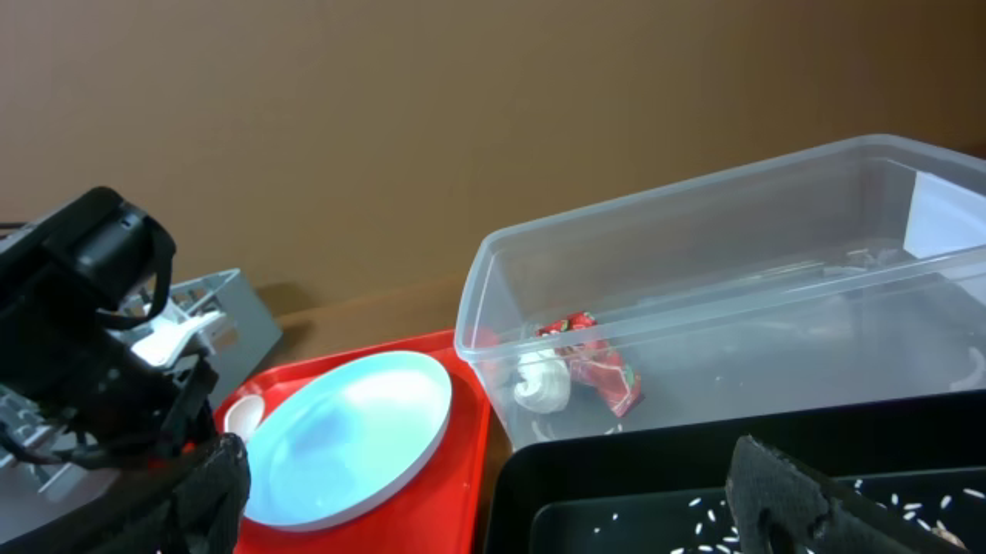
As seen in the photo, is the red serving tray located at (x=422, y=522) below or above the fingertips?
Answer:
below
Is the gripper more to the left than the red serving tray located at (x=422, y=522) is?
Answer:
no
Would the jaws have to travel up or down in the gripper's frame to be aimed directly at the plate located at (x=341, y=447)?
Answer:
down
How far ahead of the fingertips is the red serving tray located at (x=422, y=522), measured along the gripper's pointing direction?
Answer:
14.9 centimetres
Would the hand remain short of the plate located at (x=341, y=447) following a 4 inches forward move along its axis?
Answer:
yes
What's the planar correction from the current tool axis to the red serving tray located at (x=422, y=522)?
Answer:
left: 4.2 centimetres / down: 20.2 centimetres
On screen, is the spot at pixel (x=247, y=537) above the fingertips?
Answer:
no
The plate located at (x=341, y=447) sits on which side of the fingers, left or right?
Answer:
left
